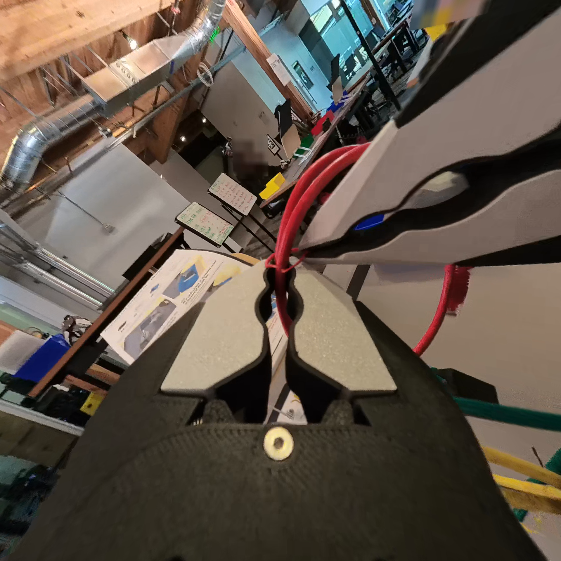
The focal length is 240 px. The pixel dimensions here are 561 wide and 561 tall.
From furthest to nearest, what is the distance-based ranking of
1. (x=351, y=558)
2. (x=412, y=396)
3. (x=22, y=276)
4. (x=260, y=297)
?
(x=22, y=276) > (x=260, y=297) > (x=412, y=396) > (x=351, y=558)

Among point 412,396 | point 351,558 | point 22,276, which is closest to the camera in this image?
point 351,558

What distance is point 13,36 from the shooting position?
2.079 meters

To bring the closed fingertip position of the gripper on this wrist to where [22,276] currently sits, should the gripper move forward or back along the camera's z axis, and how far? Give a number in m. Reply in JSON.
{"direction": "forward", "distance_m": 3.083}

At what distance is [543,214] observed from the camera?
75mm

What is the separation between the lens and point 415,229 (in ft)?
0.292

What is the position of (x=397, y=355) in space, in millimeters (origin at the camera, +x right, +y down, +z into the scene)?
(36, 23, 72)

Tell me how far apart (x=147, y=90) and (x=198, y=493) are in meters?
4.352

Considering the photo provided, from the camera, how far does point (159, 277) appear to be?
61.0cm

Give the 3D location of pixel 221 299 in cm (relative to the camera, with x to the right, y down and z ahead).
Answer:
(-2.4, 0.8, 9.5)

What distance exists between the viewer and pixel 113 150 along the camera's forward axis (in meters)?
4.073

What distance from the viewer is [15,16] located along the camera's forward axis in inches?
82.76

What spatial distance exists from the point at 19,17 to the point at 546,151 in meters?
3.933

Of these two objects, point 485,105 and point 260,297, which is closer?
point 485,105

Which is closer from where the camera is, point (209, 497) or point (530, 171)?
point (209, 497)

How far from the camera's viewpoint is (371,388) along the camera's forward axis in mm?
63

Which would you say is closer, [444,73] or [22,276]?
[444,73]

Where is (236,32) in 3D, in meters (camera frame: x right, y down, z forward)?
(-0.671, -3.787, 3.591)

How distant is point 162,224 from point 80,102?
201.4cm

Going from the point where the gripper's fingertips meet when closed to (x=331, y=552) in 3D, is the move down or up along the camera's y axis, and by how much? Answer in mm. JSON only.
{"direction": "down", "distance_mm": 53}

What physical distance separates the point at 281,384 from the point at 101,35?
3.991 meters

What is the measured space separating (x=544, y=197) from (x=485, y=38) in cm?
4.9

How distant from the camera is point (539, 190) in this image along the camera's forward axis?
0.072 m

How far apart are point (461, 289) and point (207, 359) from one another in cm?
19.5

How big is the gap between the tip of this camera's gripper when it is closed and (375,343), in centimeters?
7.9

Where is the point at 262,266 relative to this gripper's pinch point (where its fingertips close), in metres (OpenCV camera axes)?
(-0.009, 0.004, -0.027)

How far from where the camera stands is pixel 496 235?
0.083 metres
